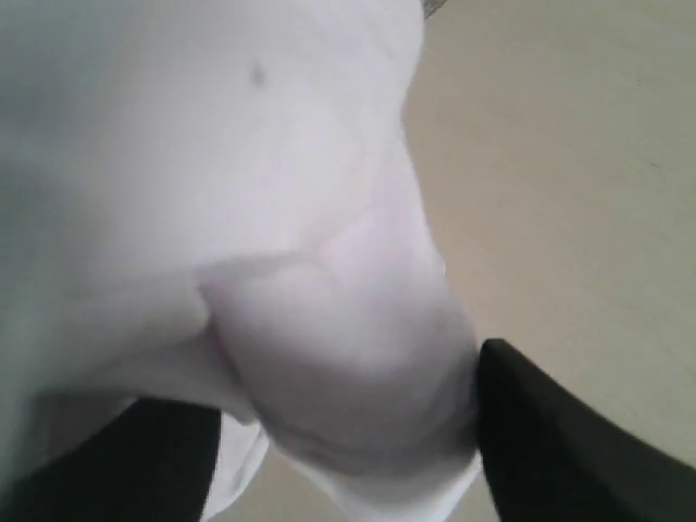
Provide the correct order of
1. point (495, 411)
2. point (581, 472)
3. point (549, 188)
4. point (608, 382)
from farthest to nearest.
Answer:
1. point (549, 188)
2. point (608, 382)
3. point (495, 411)
4. point (581, 472)

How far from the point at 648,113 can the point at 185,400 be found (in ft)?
0.887

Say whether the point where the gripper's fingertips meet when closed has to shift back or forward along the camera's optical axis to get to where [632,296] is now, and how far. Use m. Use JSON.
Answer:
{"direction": "forward", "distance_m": 0.096}

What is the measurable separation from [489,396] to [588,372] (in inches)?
4.34

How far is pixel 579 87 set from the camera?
0.293 meters

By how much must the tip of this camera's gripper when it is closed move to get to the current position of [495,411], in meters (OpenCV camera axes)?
(0.028, 0.000, -0.015)

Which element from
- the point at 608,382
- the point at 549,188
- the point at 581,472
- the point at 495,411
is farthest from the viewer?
the point at 549,188

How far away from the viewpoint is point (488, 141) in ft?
0.926

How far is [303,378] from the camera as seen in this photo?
0.098 m

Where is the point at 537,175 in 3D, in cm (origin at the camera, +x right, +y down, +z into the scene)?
(9.4, -3.0, 26.3)

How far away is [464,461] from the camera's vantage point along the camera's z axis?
11.4 centimetres

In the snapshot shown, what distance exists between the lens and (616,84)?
11.38 inches

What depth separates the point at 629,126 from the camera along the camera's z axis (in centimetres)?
27.1

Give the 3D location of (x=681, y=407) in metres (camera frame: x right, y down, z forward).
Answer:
(0.116, 0.059, 0.187)

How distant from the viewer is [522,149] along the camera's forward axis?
10.82 inches

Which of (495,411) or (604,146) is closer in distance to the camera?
(495,411)

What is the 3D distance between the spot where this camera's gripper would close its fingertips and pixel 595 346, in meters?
0.125

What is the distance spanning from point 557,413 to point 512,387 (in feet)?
0.037

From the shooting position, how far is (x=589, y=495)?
0.069 meters

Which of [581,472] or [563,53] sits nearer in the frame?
[581,472]

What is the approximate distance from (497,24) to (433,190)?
0.450 ft

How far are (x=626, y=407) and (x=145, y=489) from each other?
0.171 meters

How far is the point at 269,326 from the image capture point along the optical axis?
0.096 meters

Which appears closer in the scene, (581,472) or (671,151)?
(581,472)

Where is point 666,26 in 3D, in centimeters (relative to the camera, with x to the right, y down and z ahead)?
(18.2, -12.0, 30.7)

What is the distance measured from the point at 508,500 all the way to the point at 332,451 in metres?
0.034

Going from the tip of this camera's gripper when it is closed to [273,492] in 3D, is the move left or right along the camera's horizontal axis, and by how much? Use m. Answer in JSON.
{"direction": "left", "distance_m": 0.029}
